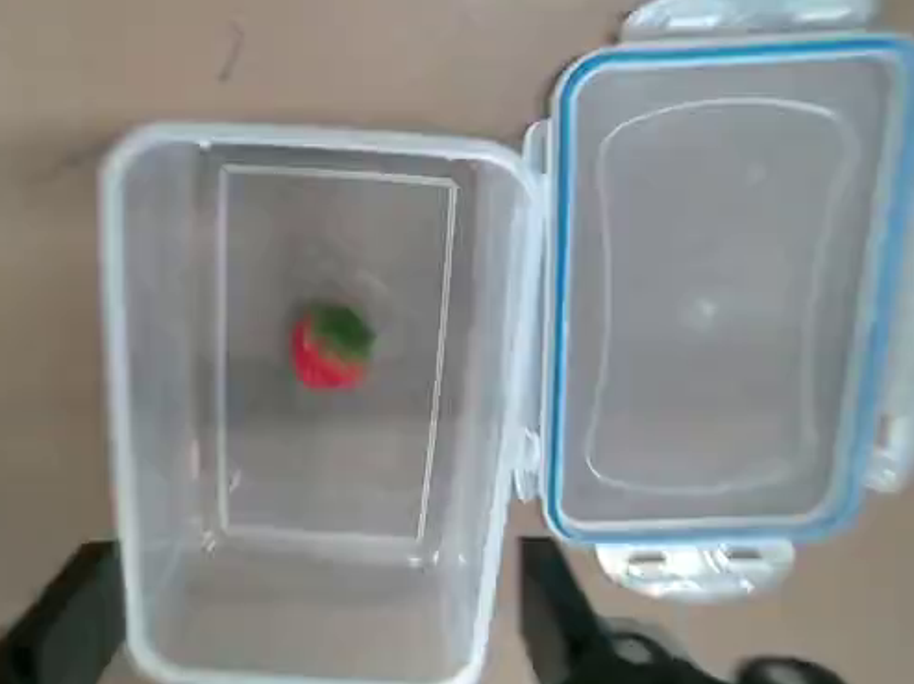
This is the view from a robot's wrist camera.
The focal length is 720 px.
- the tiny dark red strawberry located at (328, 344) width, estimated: 1.3 inches.
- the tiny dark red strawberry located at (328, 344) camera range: 11.0 inches.
